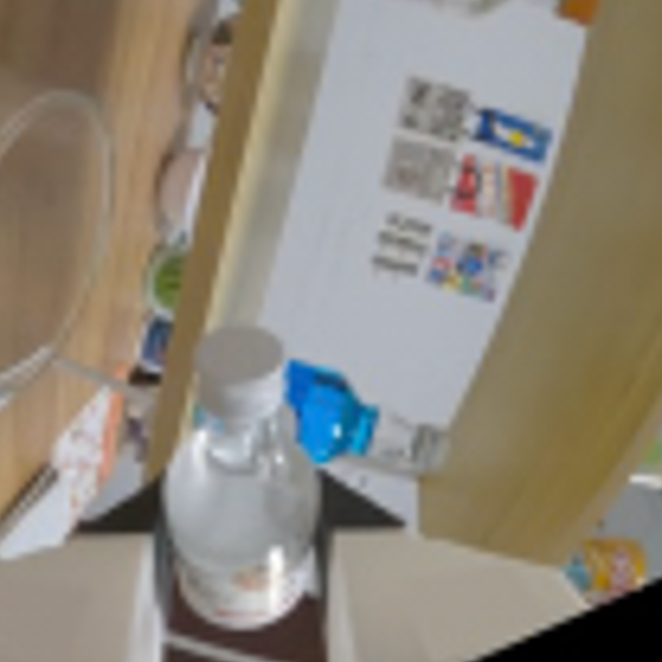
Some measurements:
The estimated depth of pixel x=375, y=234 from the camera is 2050 mm.
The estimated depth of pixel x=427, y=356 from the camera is 2266 mm.
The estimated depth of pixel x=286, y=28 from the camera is 147 mm.
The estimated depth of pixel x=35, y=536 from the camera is 464 mm.
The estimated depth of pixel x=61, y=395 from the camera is 483 mm.
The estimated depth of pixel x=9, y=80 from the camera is 78 mm.
